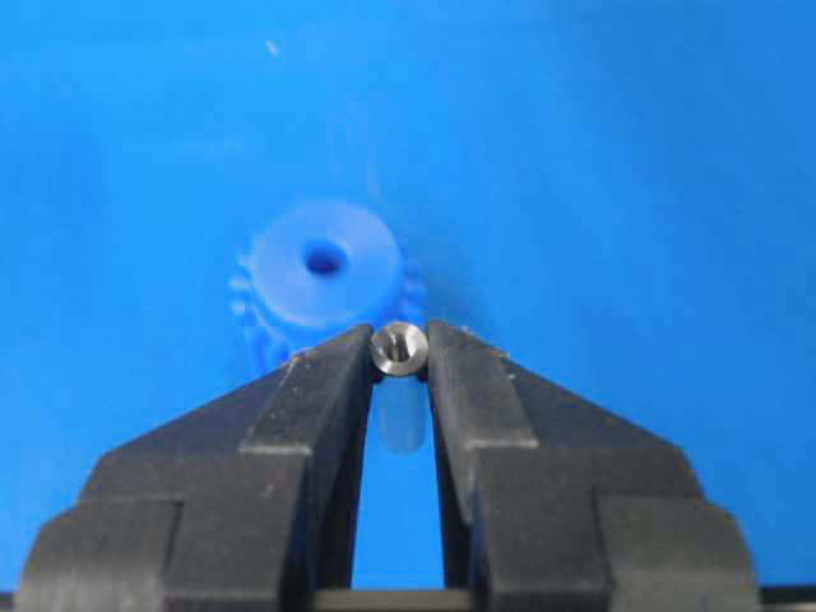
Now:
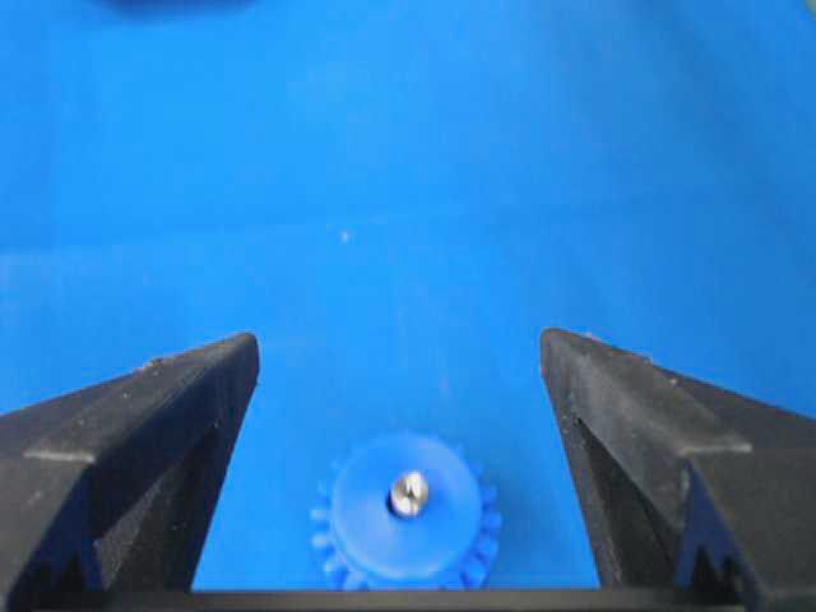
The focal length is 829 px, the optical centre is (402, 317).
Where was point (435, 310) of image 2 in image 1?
[362, 124]
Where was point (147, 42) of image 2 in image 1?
out of view
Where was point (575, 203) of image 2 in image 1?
[503, 31]
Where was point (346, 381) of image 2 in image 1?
[271, 187]
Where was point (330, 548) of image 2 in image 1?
[250, 314]
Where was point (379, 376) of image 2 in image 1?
[304, 183]
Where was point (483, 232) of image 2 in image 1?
[411, 56]
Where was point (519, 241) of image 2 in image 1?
[447, 64]
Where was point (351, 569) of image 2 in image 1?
[270, 331]
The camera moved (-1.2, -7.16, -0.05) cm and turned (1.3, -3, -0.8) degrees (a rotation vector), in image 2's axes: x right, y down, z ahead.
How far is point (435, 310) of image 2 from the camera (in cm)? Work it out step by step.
Match in image 1: (362, 124)
Lens distortion: small
With the camera's turn undone = (362, 124) rotated by (-1.3, 3, 0.8) degrees = (408, 144)
Disparity in y = 144 - 310 = -166 px
Pixels from centre = 144 - 317 = -173 px
Depth = (focal length · move down - pixels from centre · move ahead) / disparity = (829 · (-7.16) - (-173) · (-0.05)) / (-166) = (-5935.64 - 8.65) / (-166) = -5944.29 / (-166) = 35.8 cm
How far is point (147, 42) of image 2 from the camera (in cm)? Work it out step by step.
Match in image 1: out of view, so can't triangulate
Depth by eye ≈ 45.5 cm
